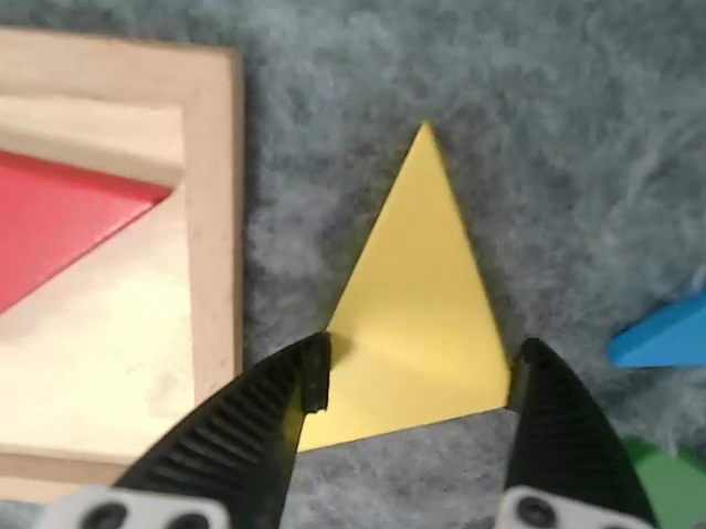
1. Verify: the point at (140, 406) has smaller depth from the camera than the point at (236, 159).
Options: Yes | No
No
2. What is the true 3D distance from the point at (431, 493) to the point at (172, 309)?
Options: 9.1 cm | 4.5 cm
9.1 cm
3. Does the point at (608, 352) lie farther from the camera than the point at (301, 33)?
Options: Yes | No
Yes
4. Could you estimate how far the point at (431, 493) is from the camera?
Options: 28.8 cm | 14.9 cm
14.9 cm
5. Report the depth value at the point at (212, 221).
Options: 10.1 cm | 15.3 cm | 6.7 cm
10.1 cm
6. What's the length of the vector from the point at (212, 221) to the point at (301, 33)?
Options: 4.0 cm | 2.3 cm
4.0 cm
